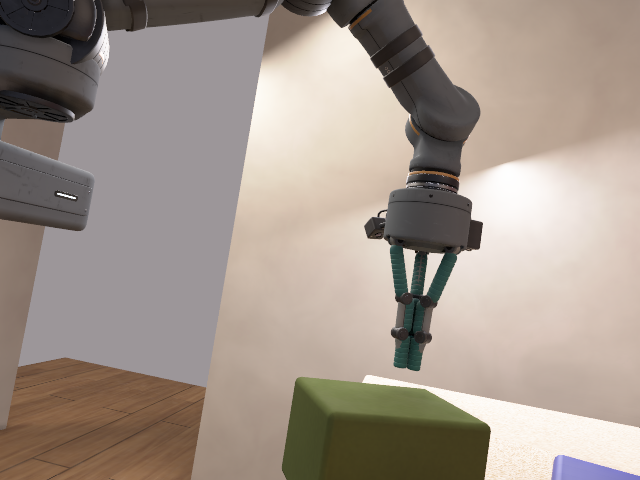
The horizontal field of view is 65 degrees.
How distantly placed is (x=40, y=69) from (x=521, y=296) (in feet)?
6.001

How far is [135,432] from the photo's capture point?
2569 mm

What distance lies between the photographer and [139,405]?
3009 mm

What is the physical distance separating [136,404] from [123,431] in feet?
1.553

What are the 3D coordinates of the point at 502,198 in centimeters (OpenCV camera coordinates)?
(71.0, -16.2, 196.2)

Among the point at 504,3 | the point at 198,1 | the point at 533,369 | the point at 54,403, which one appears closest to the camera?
the point at 198,1

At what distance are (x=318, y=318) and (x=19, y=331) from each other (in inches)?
56.68

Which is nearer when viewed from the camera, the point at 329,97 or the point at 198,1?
the point at 198,1

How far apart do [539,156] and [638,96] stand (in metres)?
0.419

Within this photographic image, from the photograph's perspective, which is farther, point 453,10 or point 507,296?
point 453,10

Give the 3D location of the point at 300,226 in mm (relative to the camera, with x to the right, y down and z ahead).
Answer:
(-81, -56, 2100)

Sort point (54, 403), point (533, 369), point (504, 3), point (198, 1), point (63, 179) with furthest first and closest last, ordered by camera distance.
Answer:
1. point (54, 403)
2. point (504, 3)
3. point (533, 369)
4. point (63, 179)
5. point (198, 1)

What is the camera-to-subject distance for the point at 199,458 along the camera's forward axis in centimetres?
208.8

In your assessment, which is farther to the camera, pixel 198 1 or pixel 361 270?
pixel 361 270

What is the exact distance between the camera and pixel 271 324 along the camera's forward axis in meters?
2.085

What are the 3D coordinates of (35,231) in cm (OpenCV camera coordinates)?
(-133.8, -4.0, 237.1)

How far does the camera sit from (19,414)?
8.415ft

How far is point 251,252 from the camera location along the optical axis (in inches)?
83.83

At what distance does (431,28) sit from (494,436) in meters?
1.720

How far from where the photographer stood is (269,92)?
85.87 inches

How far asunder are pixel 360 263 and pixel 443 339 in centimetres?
43.7

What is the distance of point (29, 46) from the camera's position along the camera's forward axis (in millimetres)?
426

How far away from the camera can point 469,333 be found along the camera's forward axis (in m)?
1.938
